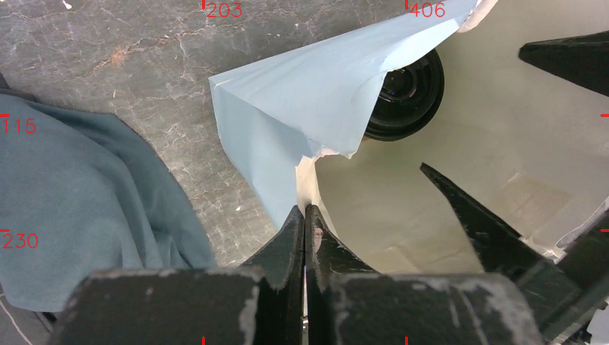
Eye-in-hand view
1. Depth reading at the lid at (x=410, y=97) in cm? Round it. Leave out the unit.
28
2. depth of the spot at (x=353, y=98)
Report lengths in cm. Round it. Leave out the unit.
12
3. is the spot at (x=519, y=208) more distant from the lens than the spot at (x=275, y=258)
yes
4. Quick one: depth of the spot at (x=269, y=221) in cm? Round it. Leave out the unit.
38
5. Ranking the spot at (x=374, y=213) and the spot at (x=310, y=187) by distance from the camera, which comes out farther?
spot at (x=374, y=213)
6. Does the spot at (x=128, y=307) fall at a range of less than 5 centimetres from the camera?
yes
